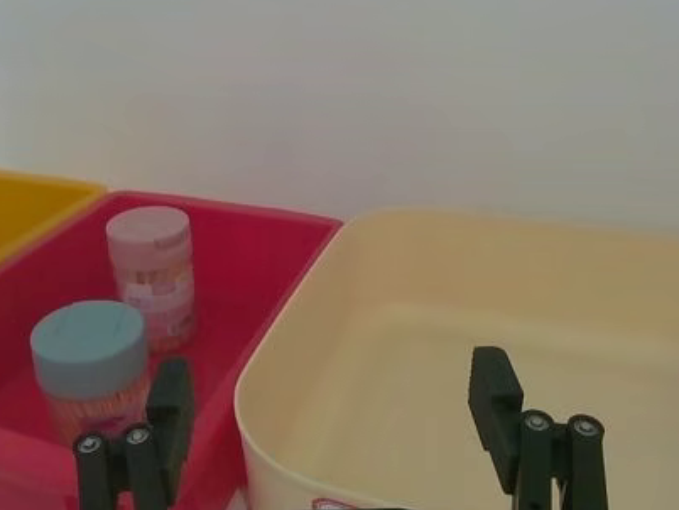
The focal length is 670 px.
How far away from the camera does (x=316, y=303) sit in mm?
368

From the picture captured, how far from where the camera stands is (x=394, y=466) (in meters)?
0.341

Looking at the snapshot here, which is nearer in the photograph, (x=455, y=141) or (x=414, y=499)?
(x=414, y=499)

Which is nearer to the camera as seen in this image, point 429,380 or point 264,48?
point 429,380

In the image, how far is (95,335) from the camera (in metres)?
0.288

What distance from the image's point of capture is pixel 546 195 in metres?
0.470

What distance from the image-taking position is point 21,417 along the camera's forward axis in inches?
14.15

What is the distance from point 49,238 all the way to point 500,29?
311 mm

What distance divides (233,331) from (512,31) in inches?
10.34

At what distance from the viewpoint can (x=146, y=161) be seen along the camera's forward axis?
562 mm

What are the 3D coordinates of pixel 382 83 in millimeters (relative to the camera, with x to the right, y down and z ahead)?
(30, -121, 466)

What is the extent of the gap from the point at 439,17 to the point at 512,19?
45 mm

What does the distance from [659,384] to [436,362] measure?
12.7 cm

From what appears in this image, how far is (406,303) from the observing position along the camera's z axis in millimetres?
458

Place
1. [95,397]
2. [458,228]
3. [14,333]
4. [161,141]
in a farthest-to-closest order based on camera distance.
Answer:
[161,141] > [458,228] > [14,333] > [95,397]

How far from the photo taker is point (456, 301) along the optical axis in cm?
45.4

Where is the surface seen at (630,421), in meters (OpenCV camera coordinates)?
(0.157, 0.090, 0.373)

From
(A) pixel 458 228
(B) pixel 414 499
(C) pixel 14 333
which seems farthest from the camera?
(A) pixel 458 228

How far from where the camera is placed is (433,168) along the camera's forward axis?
48.7 centimetres

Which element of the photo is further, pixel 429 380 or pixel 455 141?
pixel 455 141

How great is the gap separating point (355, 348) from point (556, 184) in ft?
0.592

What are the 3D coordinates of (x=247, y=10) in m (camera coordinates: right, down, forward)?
(-0.066, -0.176, 0.469)

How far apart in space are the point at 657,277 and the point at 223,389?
27.8 centimetres
